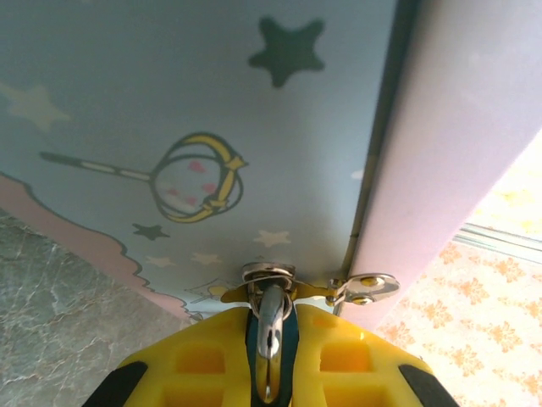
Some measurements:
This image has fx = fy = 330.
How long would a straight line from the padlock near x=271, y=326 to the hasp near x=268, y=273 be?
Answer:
about 0.016 meters
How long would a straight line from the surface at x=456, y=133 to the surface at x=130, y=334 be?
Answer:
about 0.182 meters
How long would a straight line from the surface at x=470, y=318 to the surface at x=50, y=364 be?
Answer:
about 0.751 meters
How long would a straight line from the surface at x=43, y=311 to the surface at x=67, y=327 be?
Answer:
about 0.016 meters
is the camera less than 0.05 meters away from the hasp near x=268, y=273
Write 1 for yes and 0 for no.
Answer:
0
